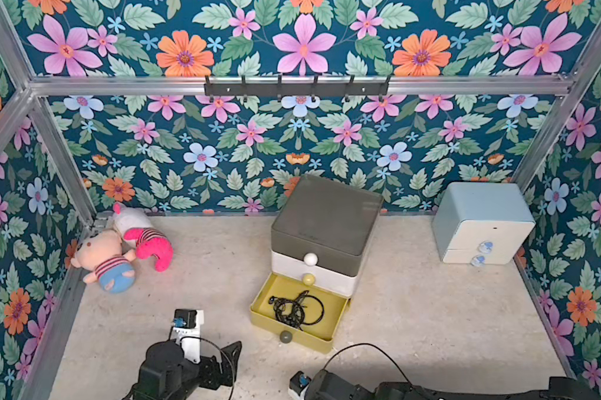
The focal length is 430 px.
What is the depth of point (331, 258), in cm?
88.4
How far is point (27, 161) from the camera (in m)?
0.991
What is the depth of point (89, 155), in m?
1.112
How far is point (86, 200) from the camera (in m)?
1.214
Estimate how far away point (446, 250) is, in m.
1.079
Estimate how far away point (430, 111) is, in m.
1.020
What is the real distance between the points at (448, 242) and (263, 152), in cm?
51.2
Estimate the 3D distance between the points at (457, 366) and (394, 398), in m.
0.412
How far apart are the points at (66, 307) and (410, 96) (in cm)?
96.9
